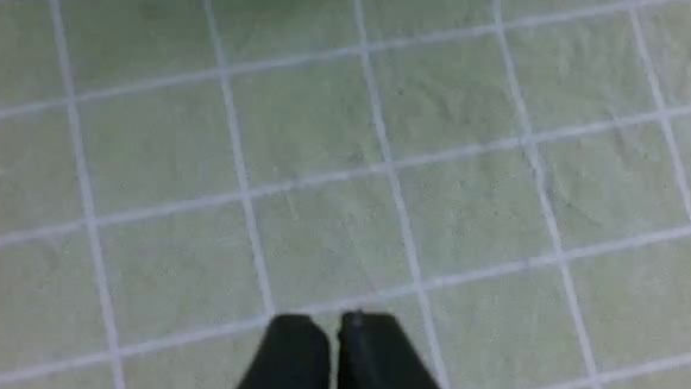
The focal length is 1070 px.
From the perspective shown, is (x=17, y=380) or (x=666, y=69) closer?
(x=17, y=380)

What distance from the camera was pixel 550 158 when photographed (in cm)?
35.7

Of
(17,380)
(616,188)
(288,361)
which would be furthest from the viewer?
(616,188)

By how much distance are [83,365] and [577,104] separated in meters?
0.180

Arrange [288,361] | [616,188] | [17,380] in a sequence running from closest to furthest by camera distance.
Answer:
[288,361]
[17,380]
[616,188]

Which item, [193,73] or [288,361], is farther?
[193,73]

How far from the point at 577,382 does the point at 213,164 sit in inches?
5.28

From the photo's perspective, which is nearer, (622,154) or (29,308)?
(29,308)

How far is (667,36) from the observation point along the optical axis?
37.3 cm

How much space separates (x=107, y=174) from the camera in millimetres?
329

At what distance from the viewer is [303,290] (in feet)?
1.100

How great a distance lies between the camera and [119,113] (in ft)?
1.091

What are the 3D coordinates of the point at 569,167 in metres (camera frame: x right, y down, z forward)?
(0.074, -0.009, 0.358)

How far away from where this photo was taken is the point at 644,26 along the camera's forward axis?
1.220ft

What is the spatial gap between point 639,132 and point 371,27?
0.319ft

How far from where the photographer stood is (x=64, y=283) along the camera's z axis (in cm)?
32.2

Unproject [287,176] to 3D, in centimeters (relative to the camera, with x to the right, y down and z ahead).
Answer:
(-1.9, -0.6, 34.0)

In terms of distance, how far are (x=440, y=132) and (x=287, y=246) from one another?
6.3 cm

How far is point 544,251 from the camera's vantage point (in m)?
0.352

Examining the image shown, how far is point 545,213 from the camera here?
354 mm

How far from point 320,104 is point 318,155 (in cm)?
1.7

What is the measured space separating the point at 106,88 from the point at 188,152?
0.107 ft

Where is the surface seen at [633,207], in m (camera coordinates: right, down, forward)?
(0.095, 0.004, 0.360)
